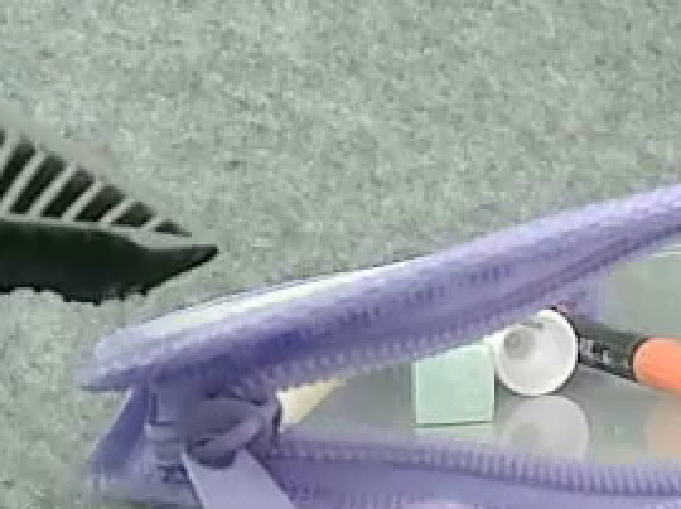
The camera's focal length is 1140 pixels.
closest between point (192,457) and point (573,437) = Point (192,457).
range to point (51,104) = 36.5 centimetres.
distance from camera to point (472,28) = 39.6 centimetres.
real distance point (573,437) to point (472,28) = 14.9 centimetres.
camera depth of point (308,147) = 36.6 centimetres.
